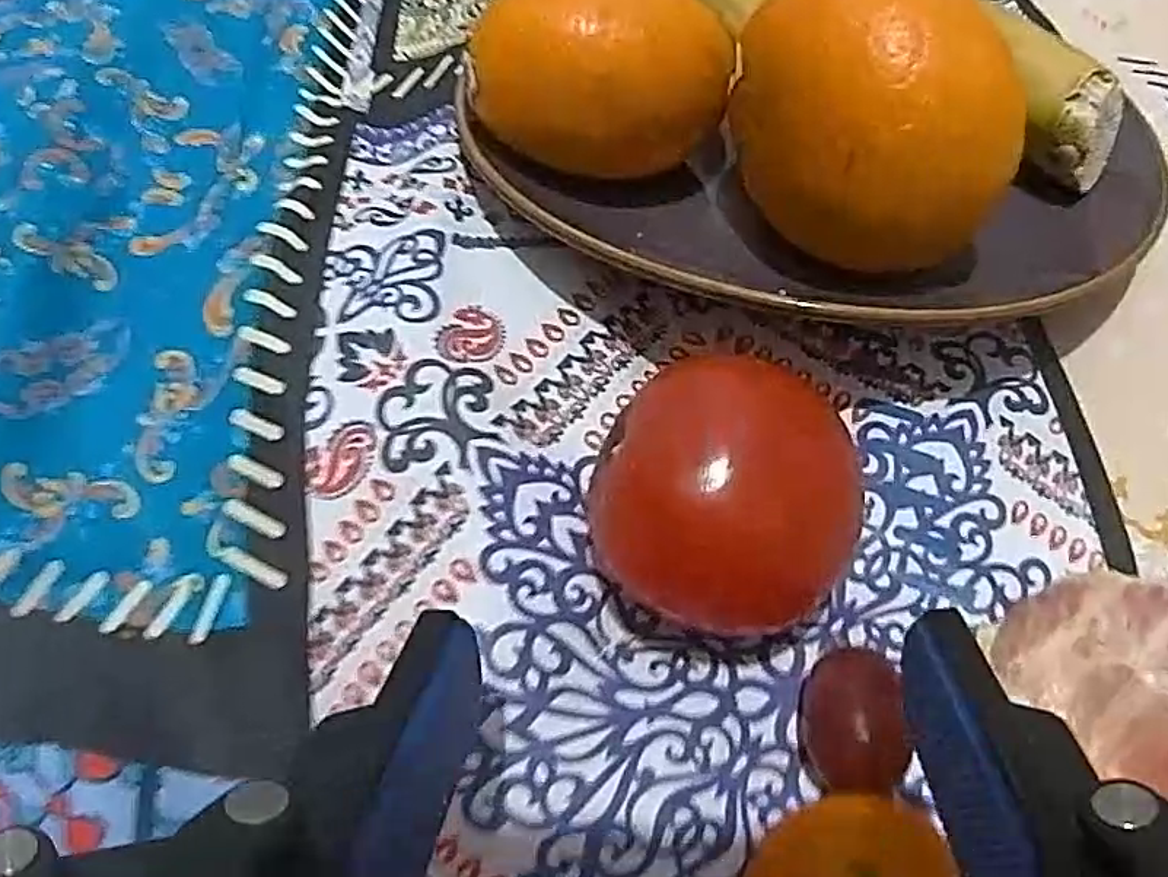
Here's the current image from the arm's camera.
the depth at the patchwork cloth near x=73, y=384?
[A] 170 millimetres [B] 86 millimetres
A
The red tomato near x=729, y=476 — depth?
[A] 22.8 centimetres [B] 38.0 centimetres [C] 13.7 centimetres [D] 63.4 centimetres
C
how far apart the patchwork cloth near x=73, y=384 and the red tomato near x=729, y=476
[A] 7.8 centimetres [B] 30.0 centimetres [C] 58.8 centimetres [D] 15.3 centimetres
D
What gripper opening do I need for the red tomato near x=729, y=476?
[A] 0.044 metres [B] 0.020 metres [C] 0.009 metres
A
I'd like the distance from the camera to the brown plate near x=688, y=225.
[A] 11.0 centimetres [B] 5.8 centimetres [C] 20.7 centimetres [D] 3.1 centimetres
C
